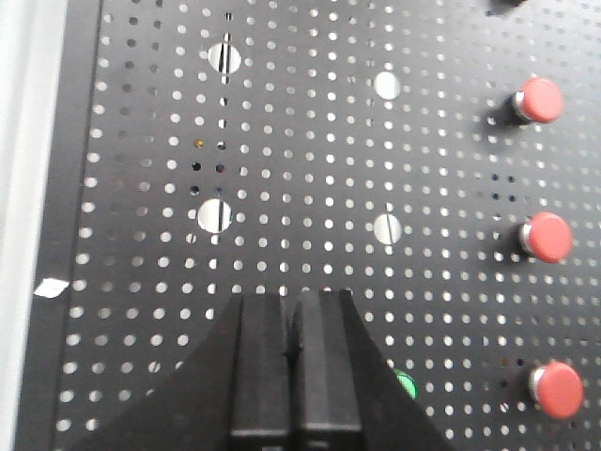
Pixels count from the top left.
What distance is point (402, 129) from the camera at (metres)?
0.356 m.
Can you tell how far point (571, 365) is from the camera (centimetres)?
36.7 cm.
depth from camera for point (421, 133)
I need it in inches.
14.1 in.
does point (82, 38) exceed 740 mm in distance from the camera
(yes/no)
No.
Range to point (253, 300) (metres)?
0.105 m.
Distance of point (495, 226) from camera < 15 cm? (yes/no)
No.
